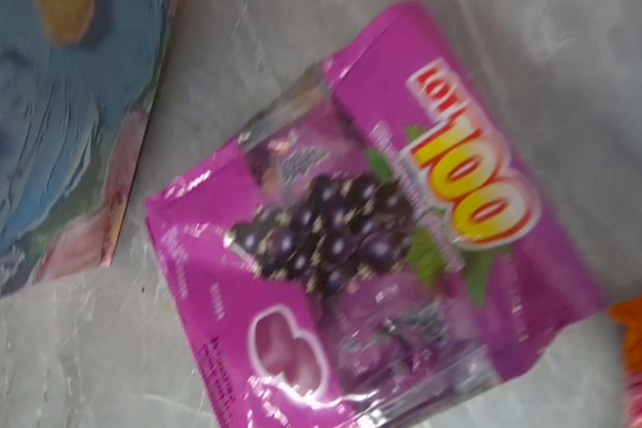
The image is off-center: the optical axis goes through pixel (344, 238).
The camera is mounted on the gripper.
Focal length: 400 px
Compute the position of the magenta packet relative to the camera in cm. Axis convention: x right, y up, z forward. (1.3, -1.4, 15.4)
